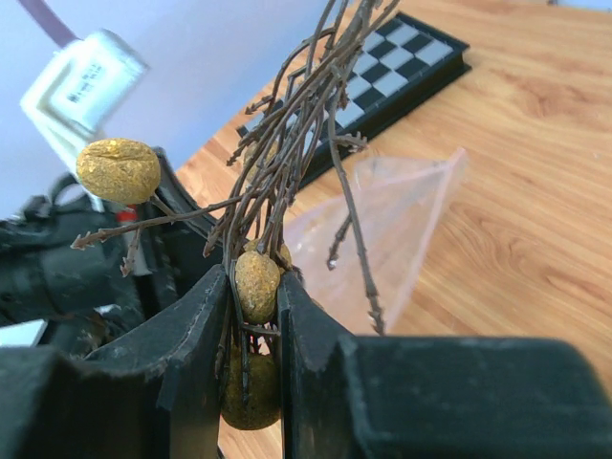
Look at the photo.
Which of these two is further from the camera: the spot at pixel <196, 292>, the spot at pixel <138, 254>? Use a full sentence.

When the spot at pixel <196, 292> and the spot at pixel <138, 254> are compared by camera distance, the farther is the spot at pixel <138, 254>.

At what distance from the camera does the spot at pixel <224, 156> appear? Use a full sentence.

The range from the camera to the spot at pixel <224, 156> is 0.693m.

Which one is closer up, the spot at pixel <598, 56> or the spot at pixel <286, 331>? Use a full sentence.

Measured from the camera, the closer of the spot at pixel <598, 56> and the spot at pixel <286, 331> is the spot at pixel <286, 331>.

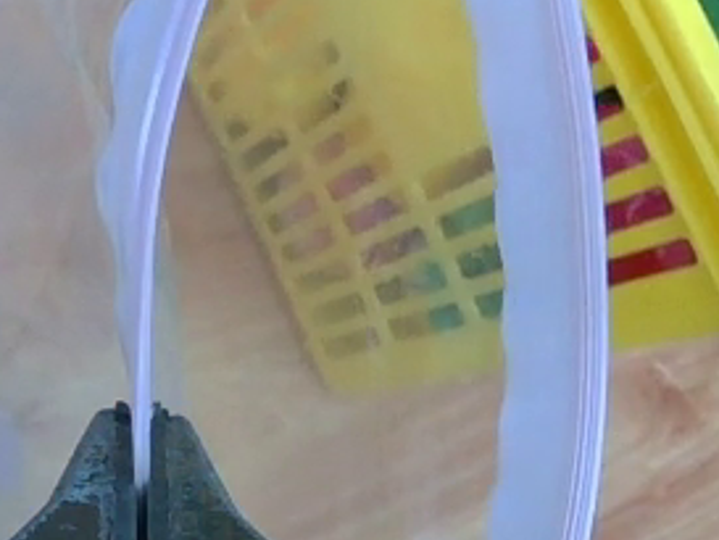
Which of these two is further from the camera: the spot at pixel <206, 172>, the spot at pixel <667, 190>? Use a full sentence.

When the spot at pixel <206, 172> and the spot at pixel <667, 190> are compared by camera distance, the farther is the spot at pixel <206, 172>.

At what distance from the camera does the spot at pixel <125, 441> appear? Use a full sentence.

The range from the camera to the spot at pixel <125, 441> is 0.127m.

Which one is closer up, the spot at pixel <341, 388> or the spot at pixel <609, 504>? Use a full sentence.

Measured from the camera, the closer of the spot at pixel <341, 388> and the spot at pixel <609, 504> is the spot at pixel <341, 388>.

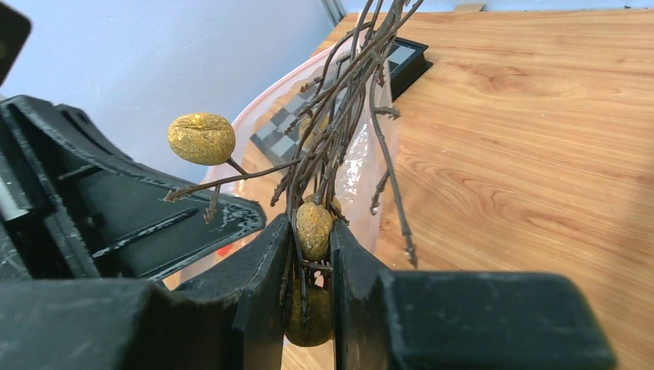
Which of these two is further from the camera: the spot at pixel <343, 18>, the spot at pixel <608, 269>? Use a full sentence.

When the spot at pixel <343, 18> and the spot at pixel <608, 269> are compared by camera distance, the farther is the spot at pixel <343, 18>.

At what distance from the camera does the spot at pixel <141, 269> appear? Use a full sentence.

The range from the camera to the spot at pixel <141, 269> is 0.162m.

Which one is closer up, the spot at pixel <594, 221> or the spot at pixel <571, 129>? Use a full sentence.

Measured from the camera, the closer of the spot at pixel <594, 221> and the spot at pixel <571, 129> is the spot at pixel <594, 221>.

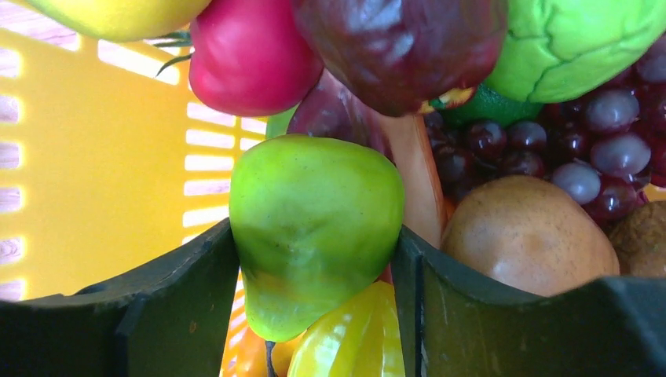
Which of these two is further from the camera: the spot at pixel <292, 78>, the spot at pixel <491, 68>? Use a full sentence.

When the spot at pixel <292, 78> and the spot at pixel <491, 68> are compared by camera distance, the farther is the spot at pixel <292, 78>.

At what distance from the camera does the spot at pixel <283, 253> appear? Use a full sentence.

The range from the camera to the spot at pixel <283, 253> is 0.113m.

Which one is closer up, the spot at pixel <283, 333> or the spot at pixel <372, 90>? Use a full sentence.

Measured from the camera, the closer of the spot at pixel <283, 333> and the spot at pixel <372, 90> is the spot at pixel <372, 90>.

